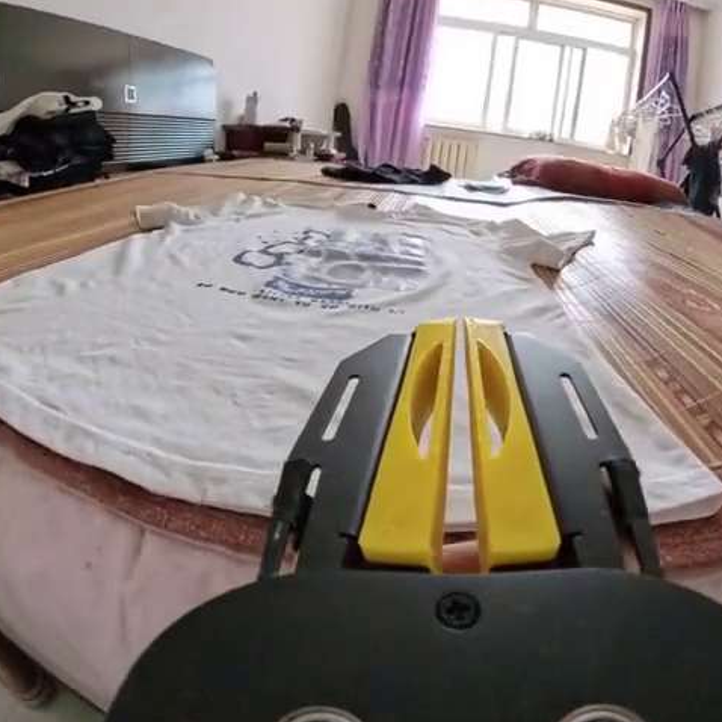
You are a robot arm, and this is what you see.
**Question:** From where this photo was taken, how far away is the surface at (x=674, y=363)?
1. 0.202 meters
2. 0.291 meters
3. 0.140 meters
4. 0.097 meters
**Answer:** 2. 0.291 meters

**Question:** From where this photo was taken, how far away is the surface at (x=313, y=348)?
1. 1.080 meters
2. 0.346 meters
3. 1.906 meters
4. 0.611 meters
**Answer:** 2. 0.346 meters

**Question:** From where this photo was taken, how far away is the surface at (x=503, y=233)?
1. 1.615 meters
2. 0.755 meters
3. 3.453 meters
**Answer:** 2. 0.755 meters

